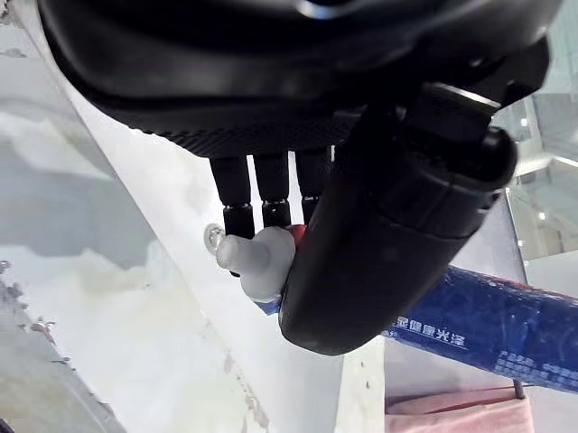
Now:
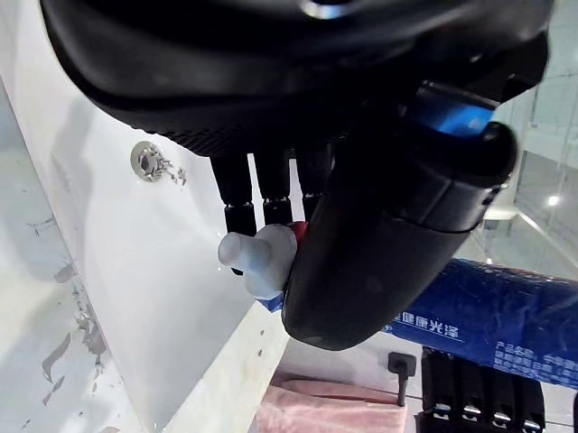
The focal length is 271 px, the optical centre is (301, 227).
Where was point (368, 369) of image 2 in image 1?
[470, 371]
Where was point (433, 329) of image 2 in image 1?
on the gripper
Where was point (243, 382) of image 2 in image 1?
[363, 419]
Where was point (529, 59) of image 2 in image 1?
on the gripper
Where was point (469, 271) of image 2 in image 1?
on the gripper
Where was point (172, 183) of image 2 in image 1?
hidden
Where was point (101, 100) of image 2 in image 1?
on the gripper
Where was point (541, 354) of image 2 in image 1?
moved
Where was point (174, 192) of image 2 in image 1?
hidden
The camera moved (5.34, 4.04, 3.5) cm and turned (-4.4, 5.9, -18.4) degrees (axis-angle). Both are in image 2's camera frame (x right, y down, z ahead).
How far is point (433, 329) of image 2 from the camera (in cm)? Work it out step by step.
Same point in image 1: it moves with the camera, so can't triangulate
Depth ≈ 10.9 cm
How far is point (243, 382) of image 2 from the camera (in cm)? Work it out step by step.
Same point in image 1: (363, 419)
Lens distortion: small
With the camera's turn undone = (363, 419) rotated by (4.4, -5.9, 18.4) degrees = (276, 393)
Shift in x = 276 − 243 = 33 px
Pixels from centre = 276 − 301 = -25 px
Depth = (focal length × move right − pixels from centre × move ahead) ÷ shift = (271 × 5.34 − (-25) × 3.5) ÷ 33 = (1447.14 − (-87.5)) ÷ 33 = 1534.64 ÷ 33 = 46.5 cm
